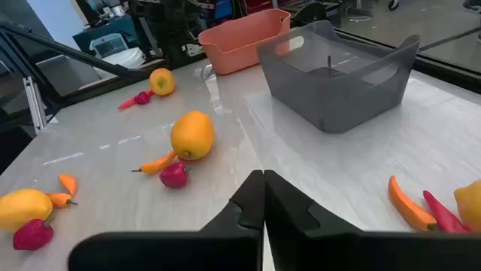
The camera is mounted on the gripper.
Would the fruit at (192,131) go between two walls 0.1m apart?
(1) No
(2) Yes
2
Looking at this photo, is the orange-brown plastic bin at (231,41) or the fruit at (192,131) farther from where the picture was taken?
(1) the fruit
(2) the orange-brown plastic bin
2
